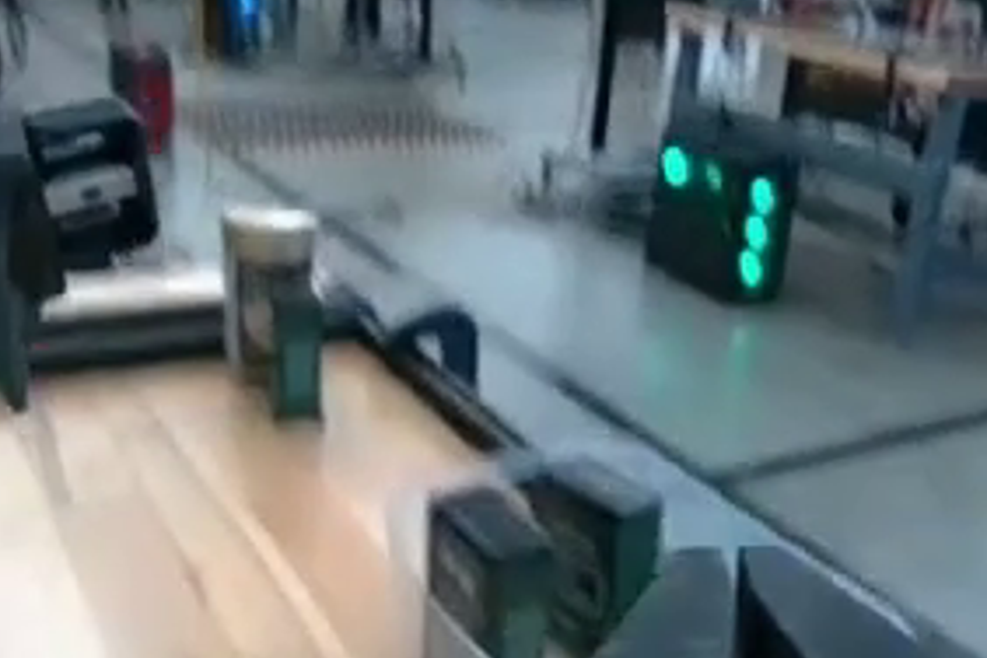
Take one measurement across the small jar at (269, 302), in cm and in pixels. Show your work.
Actual span ≈ 11.2 cm
Endpoints: (269, 208), (269, 383)
Span in pixels = 383 - 208 = 175 px
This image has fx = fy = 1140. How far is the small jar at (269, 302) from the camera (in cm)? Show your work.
Distance from the camera = focal length × actual span / span in pixels = 1140 × 11.2 / 175 = 73.0 cm
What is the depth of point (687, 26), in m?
3.860
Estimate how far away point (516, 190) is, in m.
4.703
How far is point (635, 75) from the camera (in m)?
5.038
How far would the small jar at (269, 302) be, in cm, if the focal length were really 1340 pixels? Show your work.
Distance from the camera = focal length × actual span / span in pixels = 1340 × 11.2 / 175 = 85.8 cm
